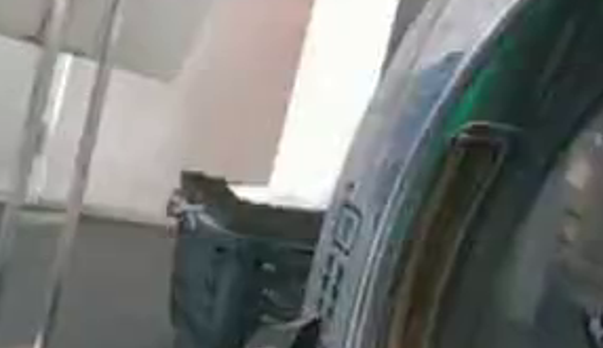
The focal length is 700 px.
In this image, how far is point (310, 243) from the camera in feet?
5.489

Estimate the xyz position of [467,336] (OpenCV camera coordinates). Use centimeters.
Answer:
(8.3, 8.1, 34.2)

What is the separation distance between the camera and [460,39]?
299mm

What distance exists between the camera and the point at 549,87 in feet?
0.959

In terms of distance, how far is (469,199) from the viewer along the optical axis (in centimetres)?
31.8

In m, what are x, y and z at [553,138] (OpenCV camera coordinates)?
(0.115, -0.016, 0.306)

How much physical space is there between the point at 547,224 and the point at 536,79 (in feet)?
0.241

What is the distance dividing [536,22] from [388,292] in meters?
0.141

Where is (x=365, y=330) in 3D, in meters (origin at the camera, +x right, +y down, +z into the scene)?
(0.031, 0.074, 0.333)

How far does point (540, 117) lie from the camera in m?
0.300

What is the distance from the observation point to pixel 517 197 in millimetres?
320

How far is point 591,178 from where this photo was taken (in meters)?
0.305

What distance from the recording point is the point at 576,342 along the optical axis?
316 mm

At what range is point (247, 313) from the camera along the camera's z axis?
168.0cm
